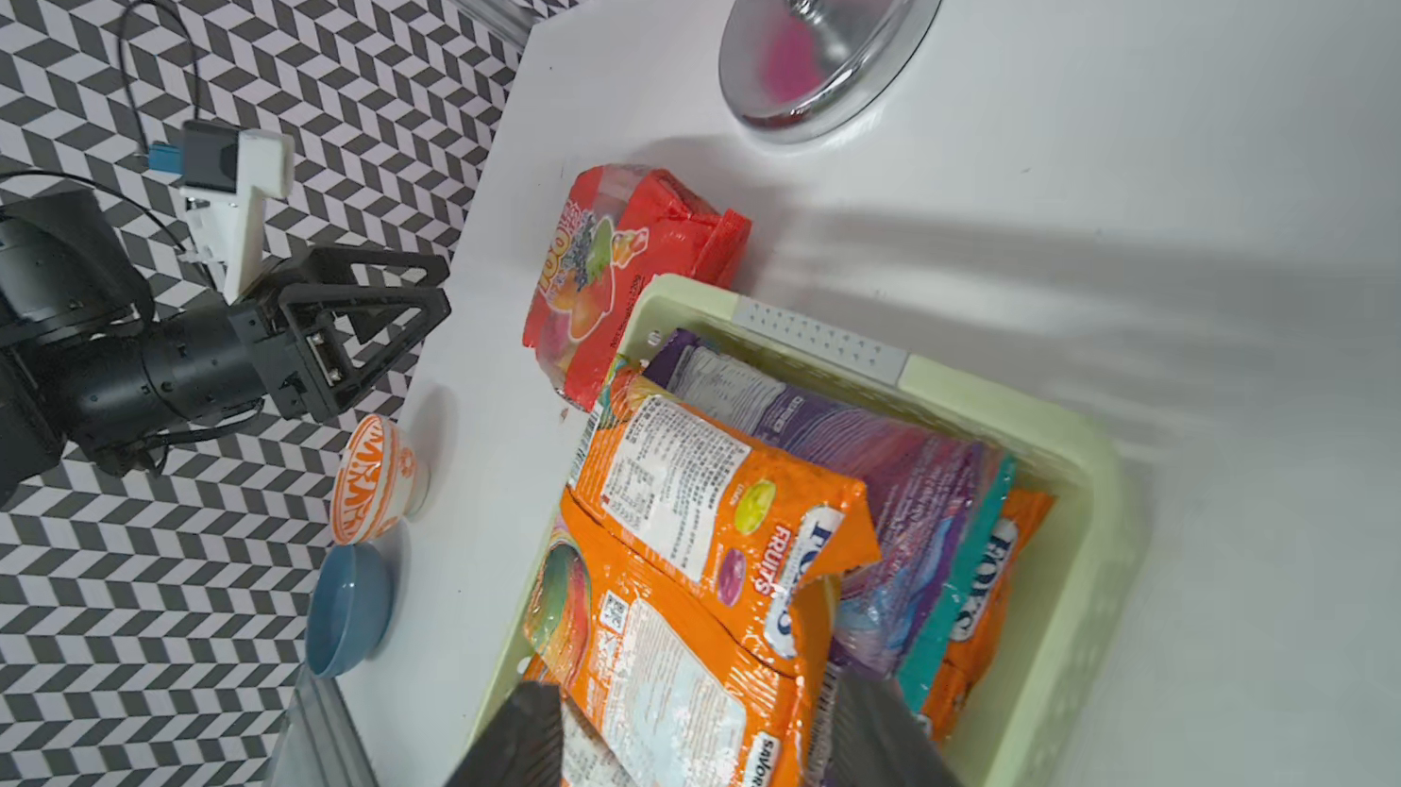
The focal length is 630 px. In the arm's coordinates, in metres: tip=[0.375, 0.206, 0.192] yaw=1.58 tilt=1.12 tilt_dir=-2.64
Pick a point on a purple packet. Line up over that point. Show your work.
Purple packet: pixel (833, 431)
Going straight down, the gripper lands at: (1046, 676)
Error right in the image ≈ -0.034 m
Error up in the image ≈ 0.073 m
Image right, in the arm's axes = (cos(yaw), sin(yaw)) = (cos(1.58), sin(1.58)) = (-0.009, 1.000)
Image up, in the arm's axes = (-sin(yaw), cos(yaw)) = (-1.000, -0.009)
Move = error right · image right + error up · image up = -0.034 · (-0.009, 1.000) + 0.073 · (-1.000, -0.009) = (-0.073, -0.035) m
New position = tip + move = (0.375, 0.206) + (-0.073, -0.035) = (0.302, 0.171) m
Length of the move = √((-0.073)² + (-0.035)²) = 0.081 m
Lined up to begin with (within 0.02 m)? 0.081 ≥ 0.02, so no
